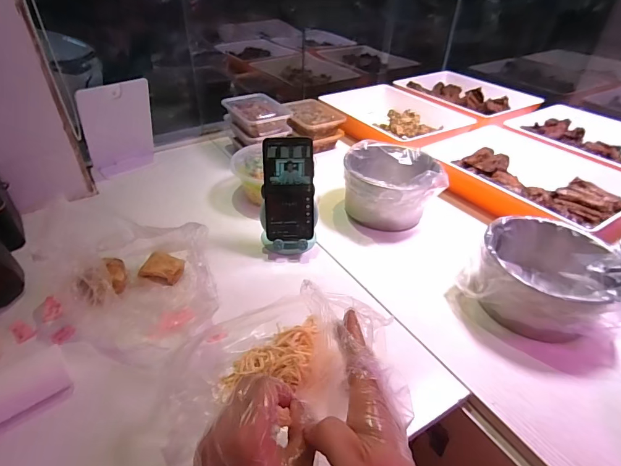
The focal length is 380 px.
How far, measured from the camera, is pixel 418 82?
1.255 metres

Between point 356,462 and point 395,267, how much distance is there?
17.17 inches

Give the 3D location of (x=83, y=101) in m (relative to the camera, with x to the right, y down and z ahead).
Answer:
(-0.460, -0.265, 0.748)

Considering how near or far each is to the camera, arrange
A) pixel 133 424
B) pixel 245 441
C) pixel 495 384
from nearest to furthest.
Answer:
pixel 245 441
pixel 133 424
pixel 495 384

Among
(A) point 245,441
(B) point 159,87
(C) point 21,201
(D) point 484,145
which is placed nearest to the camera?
(A) point 245,441

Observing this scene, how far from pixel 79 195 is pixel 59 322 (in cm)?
35.1

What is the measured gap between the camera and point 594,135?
3.338 feet

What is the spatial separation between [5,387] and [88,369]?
0.279 ft

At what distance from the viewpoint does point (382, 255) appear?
0.665 meters

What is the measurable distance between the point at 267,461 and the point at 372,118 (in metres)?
1.037

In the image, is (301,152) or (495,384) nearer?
(495,384)

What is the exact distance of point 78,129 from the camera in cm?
77.6

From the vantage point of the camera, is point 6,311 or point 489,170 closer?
point 6,311

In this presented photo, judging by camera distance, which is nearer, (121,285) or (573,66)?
(121,285)

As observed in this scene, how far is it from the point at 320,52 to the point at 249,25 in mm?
529

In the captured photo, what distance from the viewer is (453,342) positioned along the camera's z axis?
513mm

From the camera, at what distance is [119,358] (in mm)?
475

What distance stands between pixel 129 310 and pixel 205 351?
0.410ft

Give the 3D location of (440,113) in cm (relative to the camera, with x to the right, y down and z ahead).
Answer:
(36.5, -33.6, 110.0)

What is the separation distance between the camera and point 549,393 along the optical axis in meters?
0.463

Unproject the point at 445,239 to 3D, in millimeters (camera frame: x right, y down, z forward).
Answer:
(238, 12, 691)

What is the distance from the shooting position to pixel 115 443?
38.7 cm

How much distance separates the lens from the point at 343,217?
0.740 m
